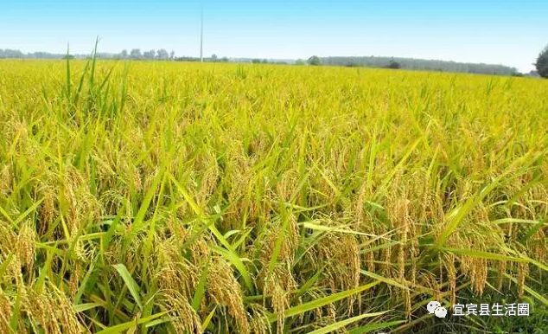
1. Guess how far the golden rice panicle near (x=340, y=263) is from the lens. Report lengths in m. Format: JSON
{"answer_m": 1.55}
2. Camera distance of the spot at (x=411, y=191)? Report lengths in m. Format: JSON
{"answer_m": 1.78}
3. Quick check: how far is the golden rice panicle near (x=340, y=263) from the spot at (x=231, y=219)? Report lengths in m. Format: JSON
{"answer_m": 0.28}
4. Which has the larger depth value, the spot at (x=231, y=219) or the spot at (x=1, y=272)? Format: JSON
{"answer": "spot at (x=231, y=219)"}
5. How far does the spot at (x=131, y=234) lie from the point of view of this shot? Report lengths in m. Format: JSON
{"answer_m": 1.41}
